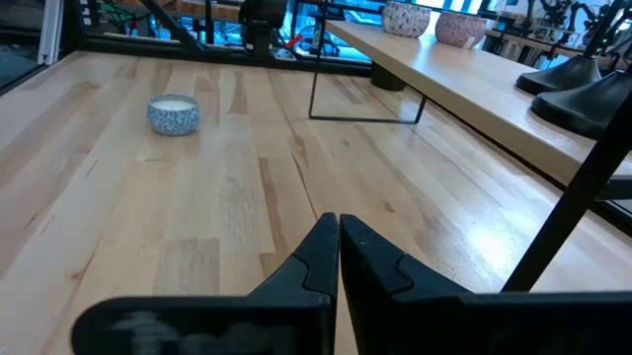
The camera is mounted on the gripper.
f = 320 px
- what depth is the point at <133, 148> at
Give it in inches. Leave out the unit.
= 14.1
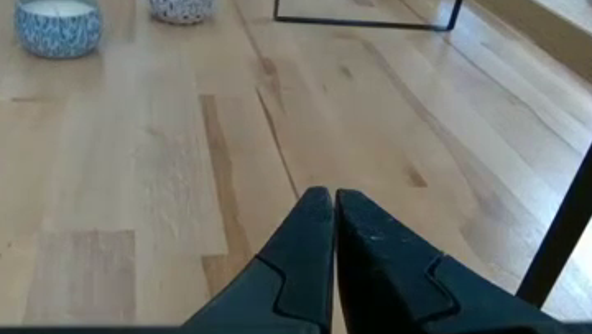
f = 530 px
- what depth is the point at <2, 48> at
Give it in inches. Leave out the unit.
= 15.3
